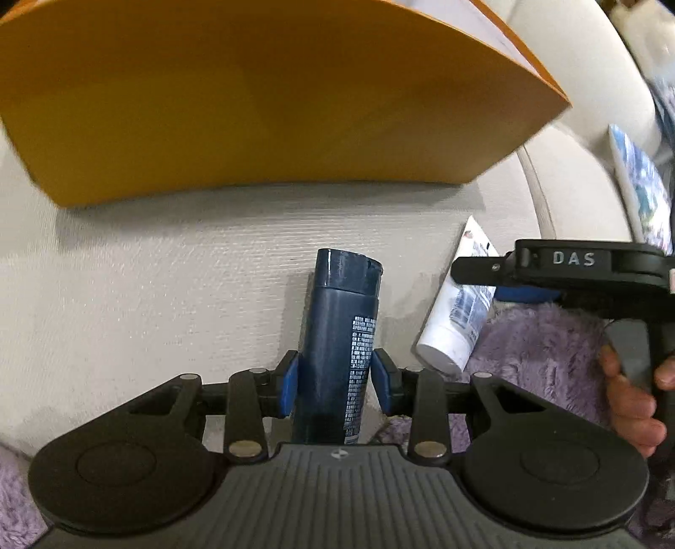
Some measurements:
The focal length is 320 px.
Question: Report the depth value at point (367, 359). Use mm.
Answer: 134 mm.

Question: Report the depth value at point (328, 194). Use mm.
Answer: 195 mm.

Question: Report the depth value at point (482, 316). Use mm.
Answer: 205 mm.

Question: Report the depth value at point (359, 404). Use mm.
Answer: 131 mm.

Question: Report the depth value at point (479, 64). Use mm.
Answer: 104 mm.

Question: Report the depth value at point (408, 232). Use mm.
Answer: 214 mm.

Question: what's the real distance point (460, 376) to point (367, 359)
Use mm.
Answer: 91 mm.

